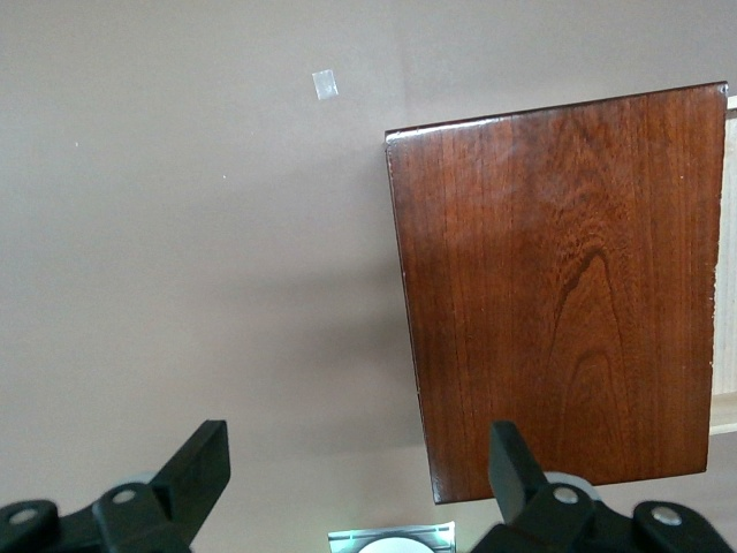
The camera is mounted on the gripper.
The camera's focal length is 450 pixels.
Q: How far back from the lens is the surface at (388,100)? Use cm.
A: 53.0 centimetres
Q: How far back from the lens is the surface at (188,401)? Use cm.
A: 63.3 centimetres
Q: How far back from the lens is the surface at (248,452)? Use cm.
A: 65.3 centimetres
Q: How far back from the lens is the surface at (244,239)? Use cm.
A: 57.4 centimetres
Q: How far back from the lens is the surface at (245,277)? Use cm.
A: 58.7 centimetres
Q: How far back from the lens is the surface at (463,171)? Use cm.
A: 34.5 centimetres
